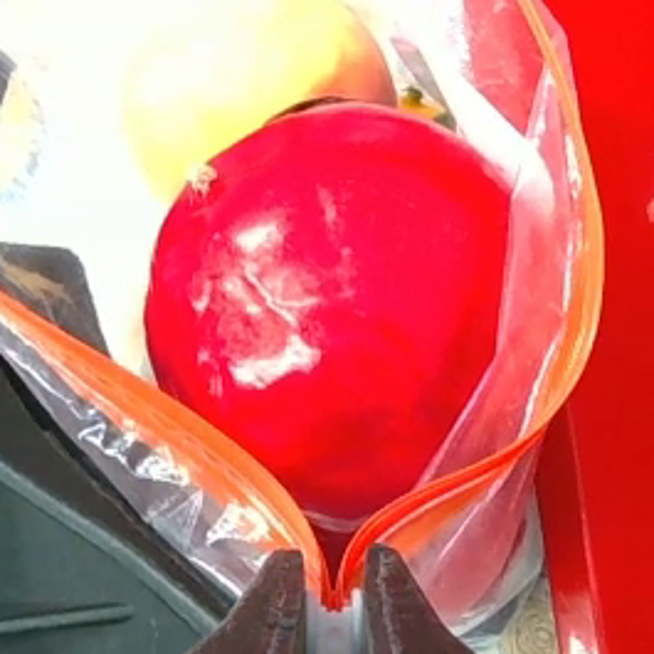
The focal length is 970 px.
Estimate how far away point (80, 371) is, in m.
0.17
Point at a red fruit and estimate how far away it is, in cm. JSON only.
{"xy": [322, 317], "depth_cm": 15.5}
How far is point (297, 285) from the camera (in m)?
0.16
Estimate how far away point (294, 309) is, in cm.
15.6
